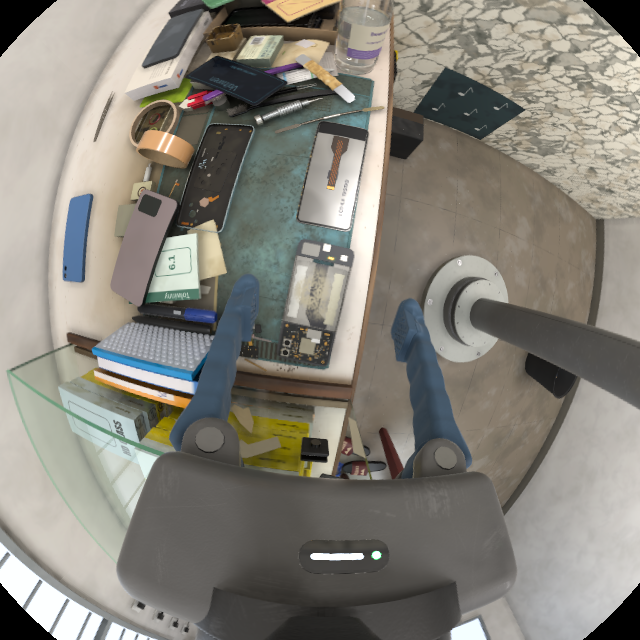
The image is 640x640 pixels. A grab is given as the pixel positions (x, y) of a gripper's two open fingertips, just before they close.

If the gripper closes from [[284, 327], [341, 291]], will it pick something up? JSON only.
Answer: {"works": false, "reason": "slips"}

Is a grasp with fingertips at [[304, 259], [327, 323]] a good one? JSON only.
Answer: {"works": false, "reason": "misses"}

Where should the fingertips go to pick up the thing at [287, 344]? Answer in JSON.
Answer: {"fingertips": [[279, 297], [347, 311]]}

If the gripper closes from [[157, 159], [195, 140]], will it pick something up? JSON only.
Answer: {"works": false, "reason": "finger_hits_object"}

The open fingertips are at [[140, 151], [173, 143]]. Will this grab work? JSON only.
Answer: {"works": false, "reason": "finger_hits_object"}

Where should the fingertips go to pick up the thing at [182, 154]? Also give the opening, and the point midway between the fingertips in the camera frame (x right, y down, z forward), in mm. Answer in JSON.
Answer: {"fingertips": [[154, 163], [170, 132]], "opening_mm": 49, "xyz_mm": [-208, -227, 227]}

